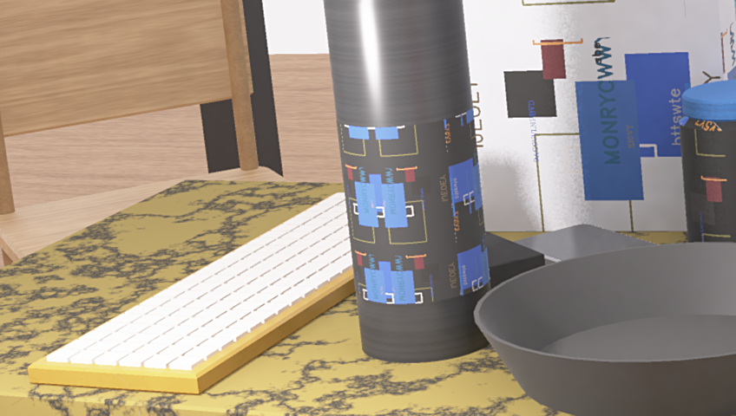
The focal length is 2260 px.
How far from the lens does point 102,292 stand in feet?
5.513

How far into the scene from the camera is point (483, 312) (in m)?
1.388

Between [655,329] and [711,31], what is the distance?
0.927 feet

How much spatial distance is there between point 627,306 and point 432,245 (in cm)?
14.3

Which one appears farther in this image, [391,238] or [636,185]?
[636,185]

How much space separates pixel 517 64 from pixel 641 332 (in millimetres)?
316

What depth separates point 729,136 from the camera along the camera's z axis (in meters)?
1.557

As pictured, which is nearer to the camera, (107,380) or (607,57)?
(107,380)

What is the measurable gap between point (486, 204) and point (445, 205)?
0.310 m

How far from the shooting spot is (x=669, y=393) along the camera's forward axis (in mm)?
1270

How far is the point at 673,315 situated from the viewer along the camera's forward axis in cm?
146.5

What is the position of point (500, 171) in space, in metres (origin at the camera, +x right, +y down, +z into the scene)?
(0.101, -0.028, 1.713)

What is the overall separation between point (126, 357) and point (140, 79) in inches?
76.68

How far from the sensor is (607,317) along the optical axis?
146.3cm

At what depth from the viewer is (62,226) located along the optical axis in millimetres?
3227

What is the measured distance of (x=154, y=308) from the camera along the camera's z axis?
1565 mm

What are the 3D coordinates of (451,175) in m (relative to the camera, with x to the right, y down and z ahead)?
(0.053, -0.020, 1.416)

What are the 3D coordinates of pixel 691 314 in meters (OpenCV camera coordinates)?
(0.210, 0.069, 1.463)

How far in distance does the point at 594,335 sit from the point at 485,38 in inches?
12.94

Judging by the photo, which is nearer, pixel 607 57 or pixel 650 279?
pixel 650 279

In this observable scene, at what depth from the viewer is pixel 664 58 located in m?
1.642
